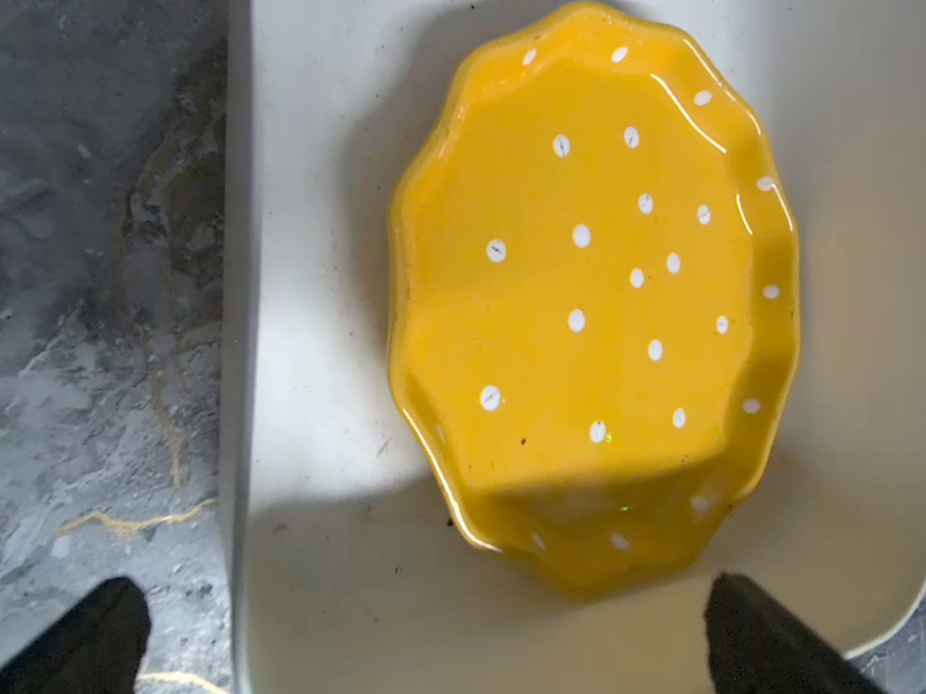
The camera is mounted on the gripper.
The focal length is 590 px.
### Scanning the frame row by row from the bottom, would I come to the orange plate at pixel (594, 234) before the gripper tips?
no

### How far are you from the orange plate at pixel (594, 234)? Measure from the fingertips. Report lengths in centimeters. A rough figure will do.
15 cm

